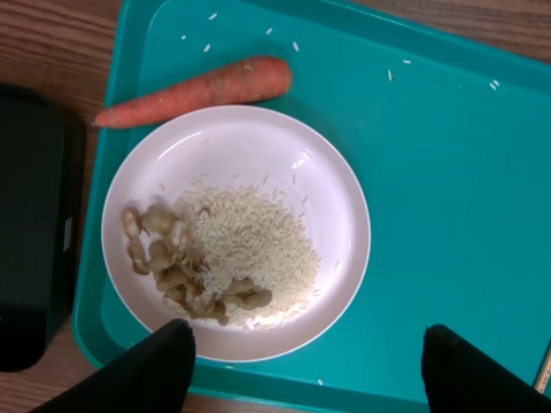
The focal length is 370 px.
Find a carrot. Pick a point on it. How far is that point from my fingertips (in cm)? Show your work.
Where the fingertips would meet: at (306, 339), depth ≈ 9.5 cm
Carrot: at (200, 92), depth ≈ 23.3 cm
Forward = object depth - fingertip depth = 23.3 - 9.5 = 13.8 cm
Right of the fingertips ≈ -6.8 cm
Down from the fingertips ≈ -10.6 cm
Total distance = √(forward² + right² + down²) = √(13.8² + (-6.8)² + (-10.6)²) = 18.7 cm
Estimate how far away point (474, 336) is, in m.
0.316
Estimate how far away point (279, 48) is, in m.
0.257
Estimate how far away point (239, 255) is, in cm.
26.3
